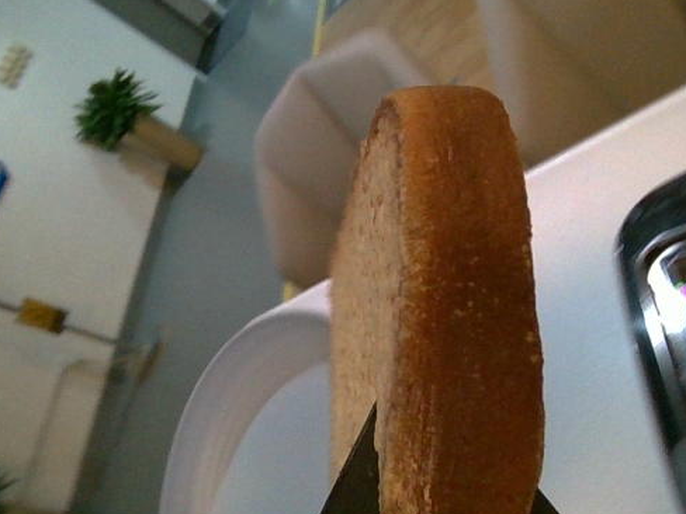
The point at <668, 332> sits 30 centimeters from the camera.
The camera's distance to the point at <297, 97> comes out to 93 centimeters.
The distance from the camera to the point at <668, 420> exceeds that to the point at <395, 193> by 20 centimeters.
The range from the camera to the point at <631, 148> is 61 centimeters.
